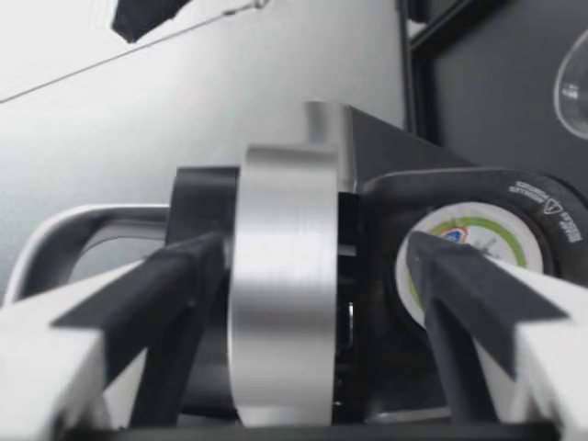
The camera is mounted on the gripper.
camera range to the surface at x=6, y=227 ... 498 mm
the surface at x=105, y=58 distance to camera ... 559 mm
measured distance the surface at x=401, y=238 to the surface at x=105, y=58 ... 441 mm
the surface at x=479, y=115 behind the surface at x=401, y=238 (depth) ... 350 mm
